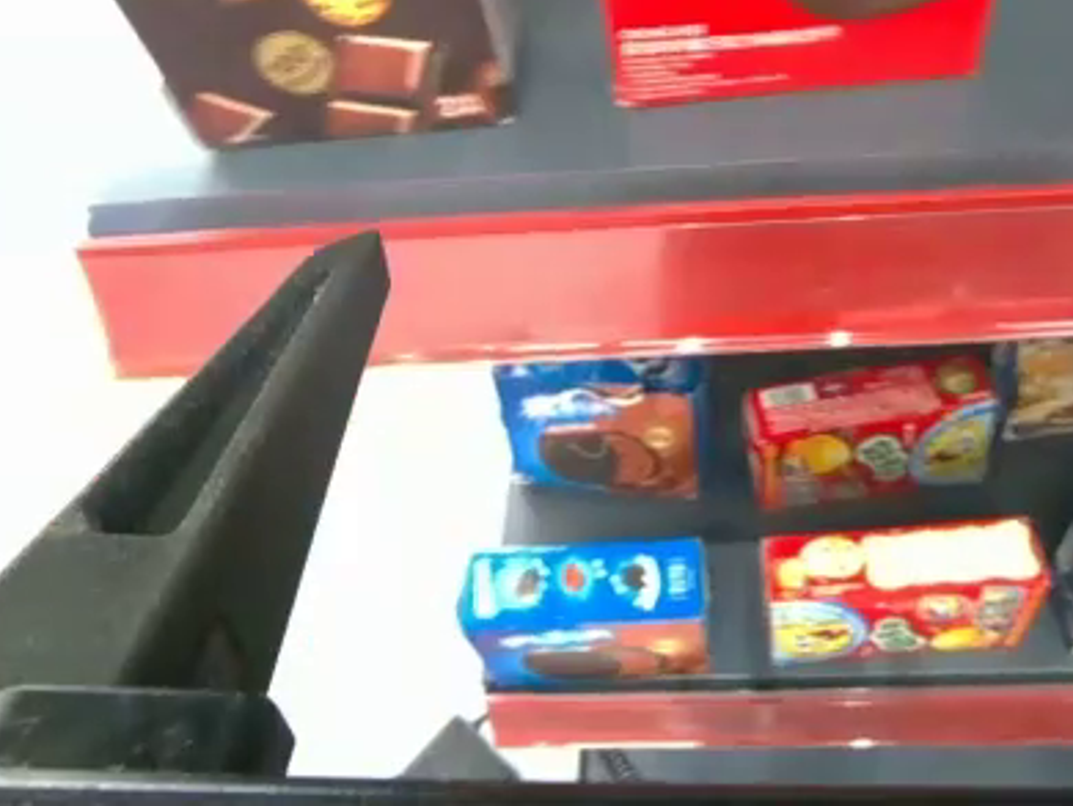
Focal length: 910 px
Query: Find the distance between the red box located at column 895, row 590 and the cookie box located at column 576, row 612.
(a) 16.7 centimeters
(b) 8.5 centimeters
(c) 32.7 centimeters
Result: a
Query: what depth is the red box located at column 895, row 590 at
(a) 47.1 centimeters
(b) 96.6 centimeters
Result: a
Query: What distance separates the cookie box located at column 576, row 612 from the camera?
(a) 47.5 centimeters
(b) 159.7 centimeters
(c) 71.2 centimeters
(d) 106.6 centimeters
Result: a
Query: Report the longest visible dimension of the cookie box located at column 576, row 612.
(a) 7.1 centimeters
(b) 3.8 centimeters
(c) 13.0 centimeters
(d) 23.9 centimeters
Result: c
